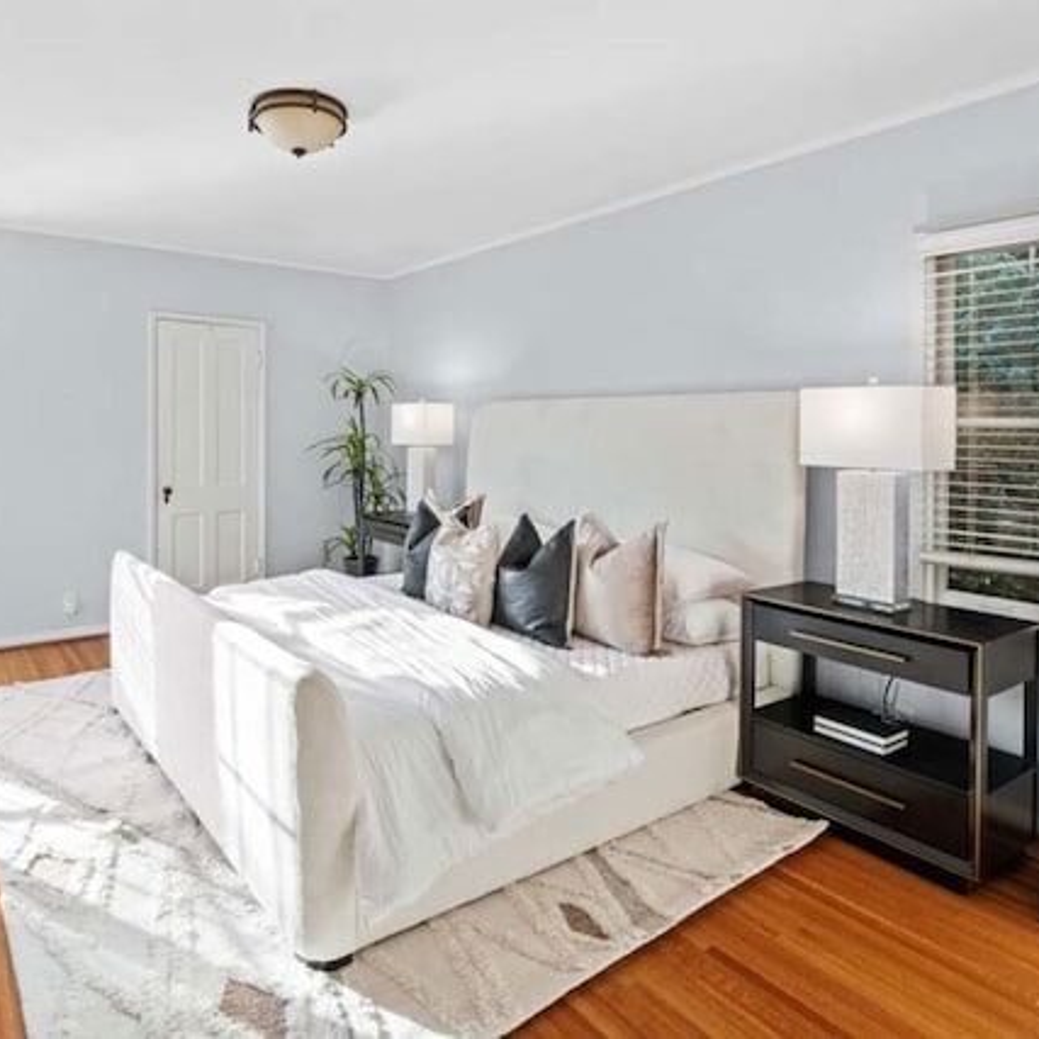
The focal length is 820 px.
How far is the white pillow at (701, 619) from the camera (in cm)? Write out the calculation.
Endpoints: (663, 630), (739, 617)
Actual span ≈ 29.0 cm
Span in pixels = √((739 − 663)² + (630 − 617)²) = 77 px
Depth = focal length × actual span / span in pixels = 820 × 29.0 / 77 = 308.8 cm
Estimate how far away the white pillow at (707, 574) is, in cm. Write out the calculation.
Endpoints: (662, 573), (751, 584)
Actual span ≈ 35.7 cm
Span in pixels = √((751 − 662)² + (584 − 573)²) = 90 px
Depth = focal length × actual span / span in pixels = 820 × 35.7 / 90 = 325.3 cm
